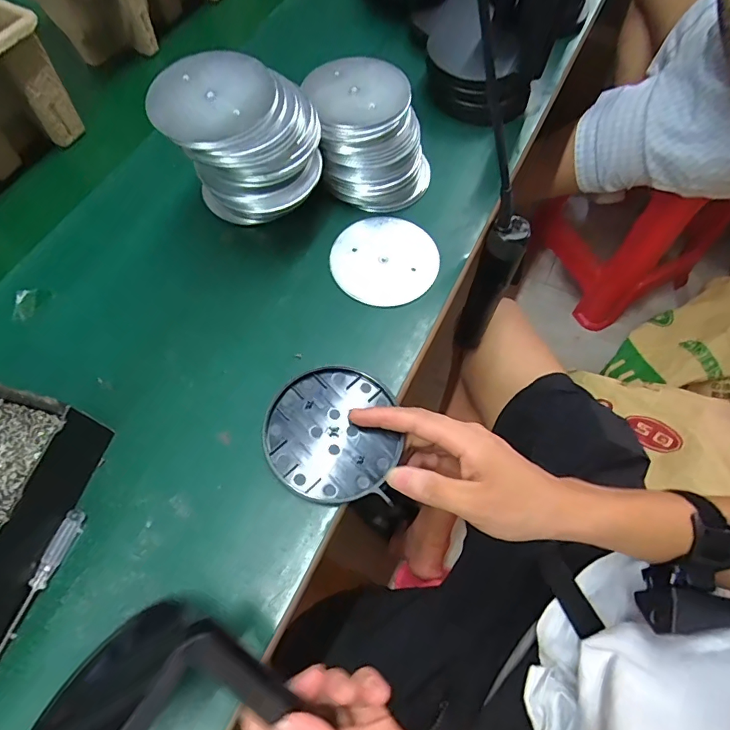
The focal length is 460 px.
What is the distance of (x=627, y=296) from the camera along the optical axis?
113.8 cm

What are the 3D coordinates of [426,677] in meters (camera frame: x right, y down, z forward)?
(0.057, 0.289, 0.425)

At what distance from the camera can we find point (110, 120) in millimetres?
532

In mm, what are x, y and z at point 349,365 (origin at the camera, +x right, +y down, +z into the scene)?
(-12, 0, 355)

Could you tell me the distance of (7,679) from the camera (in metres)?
0.27

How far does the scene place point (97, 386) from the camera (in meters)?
0.35

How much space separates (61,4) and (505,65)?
0.45 metres

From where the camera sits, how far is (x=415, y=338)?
1.233ft

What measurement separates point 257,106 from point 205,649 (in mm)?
343

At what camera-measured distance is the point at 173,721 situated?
27.0 cm

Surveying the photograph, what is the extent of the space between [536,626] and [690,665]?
0.12 metres

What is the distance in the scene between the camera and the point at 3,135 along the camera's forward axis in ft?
1.39

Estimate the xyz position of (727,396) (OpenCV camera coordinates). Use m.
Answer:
(0.721, 0.062, 0.915)

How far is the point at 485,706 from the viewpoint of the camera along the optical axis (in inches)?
15.87

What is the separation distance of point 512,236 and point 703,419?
0.58 m

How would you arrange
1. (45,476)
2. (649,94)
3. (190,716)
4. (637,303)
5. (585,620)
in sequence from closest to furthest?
(190,716) < (45,476) < (585,620) < (649,94) < (637,303)

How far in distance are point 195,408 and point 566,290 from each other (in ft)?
3.59

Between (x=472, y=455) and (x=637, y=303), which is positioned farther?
(x=637, y=303)

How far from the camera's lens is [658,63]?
882 millimetres

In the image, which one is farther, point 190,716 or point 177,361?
point 177,361

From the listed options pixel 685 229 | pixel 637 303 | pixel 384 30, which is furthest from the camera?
pixel 637 303

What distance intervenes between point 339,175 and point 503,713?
0.48 meters

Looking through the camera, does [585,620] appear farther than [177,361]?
Yes
